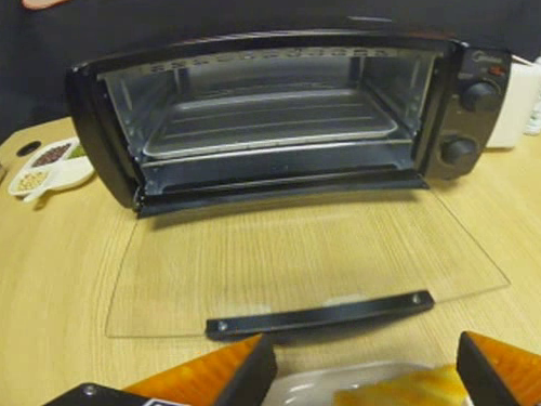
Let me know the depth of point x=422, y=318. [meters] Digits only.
0.251
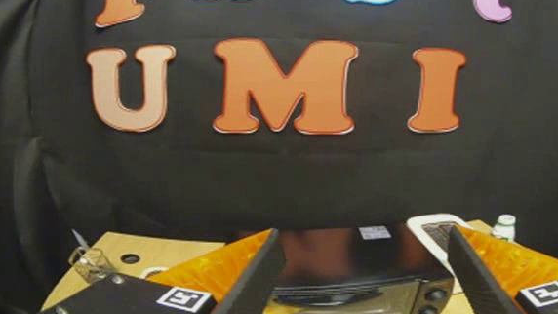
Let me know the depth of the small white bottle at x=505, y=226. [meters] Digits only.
0.560
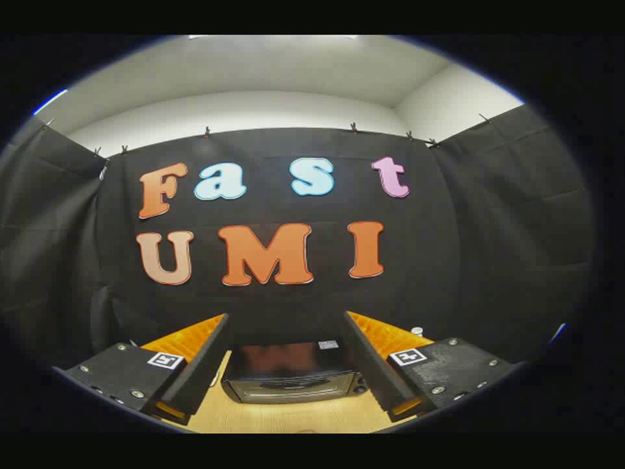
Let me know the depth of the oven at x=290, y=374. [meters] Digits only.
0.437
